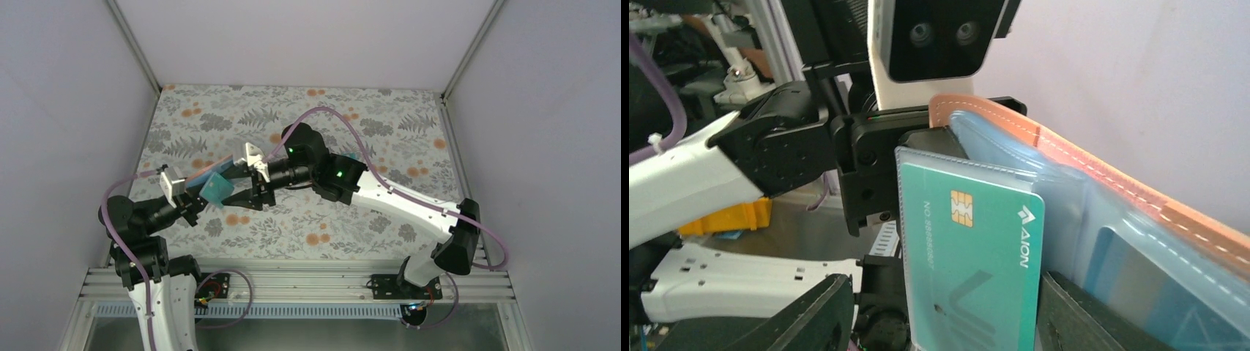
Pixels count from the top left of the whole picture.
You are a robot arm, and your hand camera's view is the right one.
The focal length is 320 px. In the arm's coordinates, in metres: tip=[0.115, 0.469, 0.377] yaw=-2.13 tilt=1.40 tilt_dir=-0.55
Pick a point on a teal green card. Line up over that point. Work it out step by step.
Teal green card: pixel (969, 264)
Where the gripper would land: (948, 322)
Gap right in the image ≈ 0.007 m
Gap up in the image ≈ 0.006 m
Image right, in the arm's axes = (cos(yaw), sin(yaw)) = (cos(-2.13), sin(-2.13)) = (-0.531, -0.848)
Image up, in the arm's axes = (-sin(yaw), cos(yaw)) = (0.848, -0.531)
Move = gap right × image right + gap up × image up = 0.007 × (-0.531, -0.848) + 0.006 × (0.848, -0.531) = (0.001, -0.009) m
New position = tip + move = (0.115, 0.469) + (0.001, -0.009) = (0.116, 0.460) m
Length of the move = √(0.001² + (-0.009)²) = 0.009 m
Lined up already (within 0.02 m)? 0.009 < 0.02, so yes
